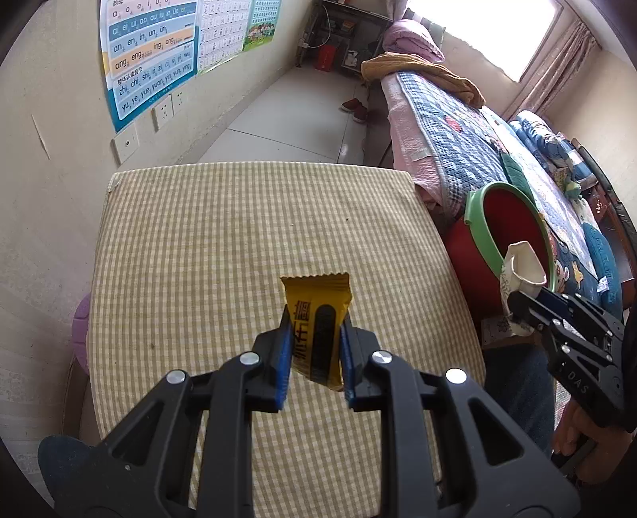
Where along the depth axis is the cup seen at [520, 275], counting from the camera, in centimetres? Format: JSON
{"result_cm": 15.2}

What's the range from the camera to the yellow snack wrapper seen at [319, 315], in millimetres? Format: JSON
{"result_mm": 104}

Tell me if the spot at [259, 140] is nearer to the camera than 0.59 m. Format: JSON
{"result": false}

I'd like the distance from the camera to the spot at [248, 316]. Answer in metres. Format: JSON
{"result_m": 0.257}

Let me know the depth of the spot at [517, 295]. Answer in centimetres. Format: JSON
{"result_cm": 13.8}

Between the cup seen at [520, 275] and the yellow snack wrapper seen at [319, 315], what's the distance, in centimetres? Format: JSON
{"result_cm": 17.7}

